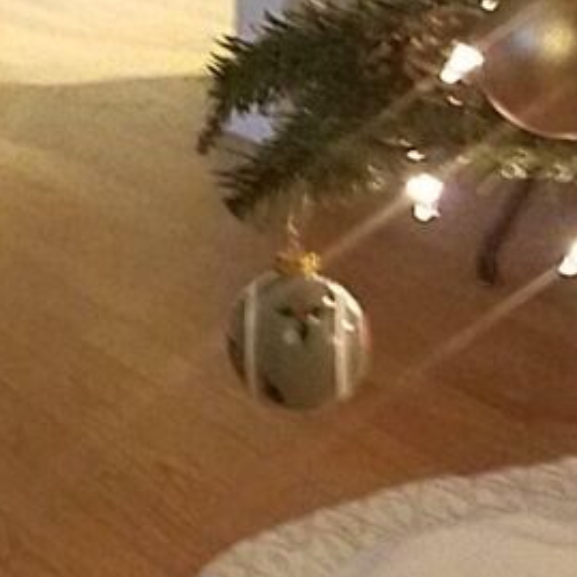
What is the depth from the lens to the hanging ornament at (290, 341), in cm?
116.8
